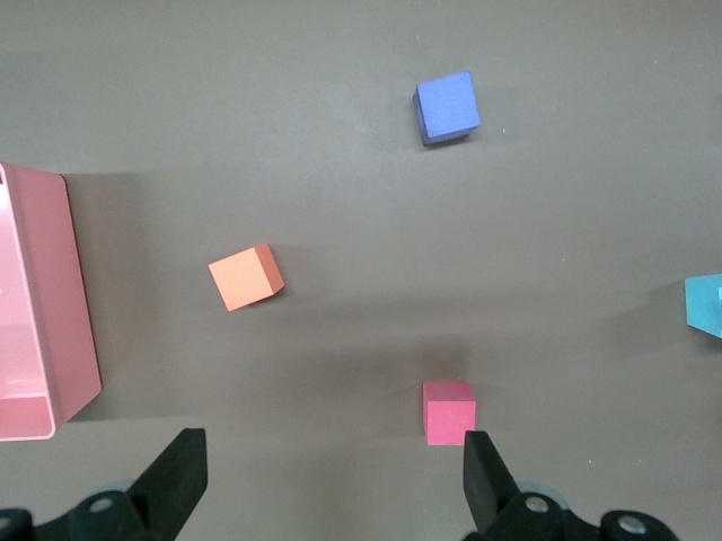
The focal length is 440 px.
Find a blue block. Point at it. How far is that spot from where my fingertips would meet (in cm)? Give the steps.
Where the fingertips would meet: pixel (337, 440), depth: about 16.4 cm
Blue block: pixel (445, 102), depth: about 47.2 cm
Ahead = object depth - fingertip depth = 47.2 - 16.4 = 30.8 cm
Right of the fingertips: about 9.8 cm
Down from the fingertips: about -25.0 cm
Distance = sqrt(ahead^2 + right^2 + down^2) = sqrt(30.8^2 + 9.8^2 + (-25.0)^2) = 40.9 cm
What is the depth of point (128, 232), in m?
0.570
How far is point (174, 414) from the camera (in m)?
0.612
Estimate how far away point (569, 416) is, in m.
0.592
